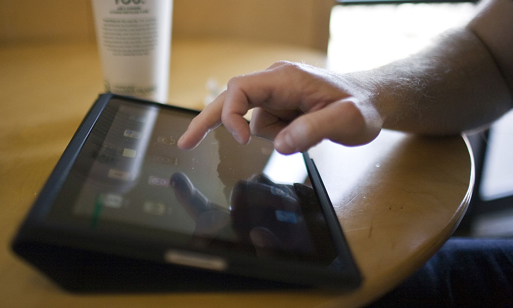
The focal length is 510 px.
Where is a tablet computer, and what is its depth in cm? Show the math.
Location: (179, 209)
Edge pixels: (40, 194), (340, 230)
Size in pixels = √((340 - 40)² + (230 - 194)²) = 302 px
True size ≈ 19.5 cm
Distance from the camera = focal length × true size / size in pixels = 510 × 19.5 / 302 = 32.9 cm
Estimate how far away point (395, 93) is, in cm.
45.8
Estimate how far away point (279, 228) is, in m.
0.34
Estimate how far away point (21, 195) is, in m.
0.39
